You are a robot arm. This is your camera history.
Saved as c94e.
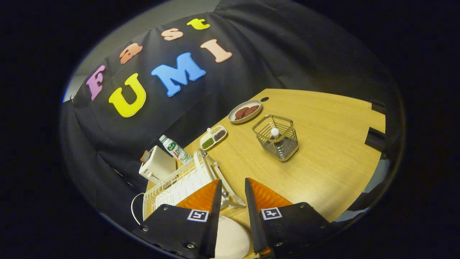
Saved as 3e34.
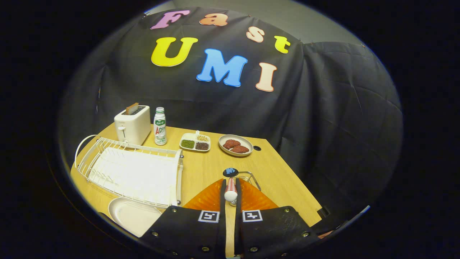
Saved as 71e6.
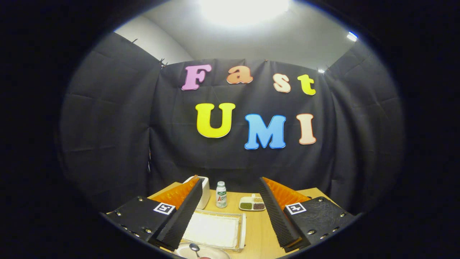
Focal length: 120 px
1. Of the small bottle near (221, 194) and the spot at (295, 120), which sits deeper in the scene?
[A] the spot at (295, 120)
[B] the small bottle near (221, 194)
A
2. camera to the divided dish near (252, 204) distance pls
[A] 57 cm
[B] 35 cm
A
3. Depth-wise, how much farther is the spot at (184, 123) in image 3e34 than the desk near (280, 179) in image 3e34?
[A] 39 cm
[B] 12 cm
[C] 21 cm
A
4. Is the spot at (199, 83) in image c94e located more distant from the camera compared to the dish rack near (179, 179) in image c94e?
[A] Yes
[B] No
A
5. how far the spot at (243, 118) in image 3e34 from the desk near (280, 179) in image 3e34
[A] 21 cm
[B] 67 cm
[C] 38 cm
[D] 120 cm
B
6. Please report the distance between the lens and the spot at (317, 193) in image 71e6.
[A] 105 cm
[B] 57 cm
B
